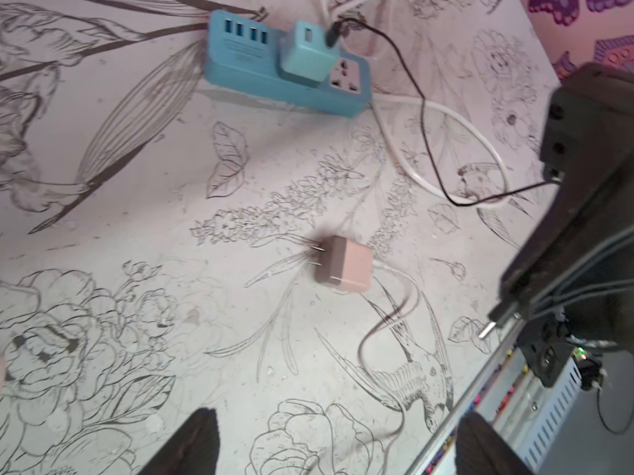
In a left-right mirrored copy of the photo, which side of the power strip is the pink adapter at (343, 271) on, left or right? Left.
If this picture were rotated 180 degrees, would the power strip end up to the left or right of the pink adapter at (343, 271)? Right.
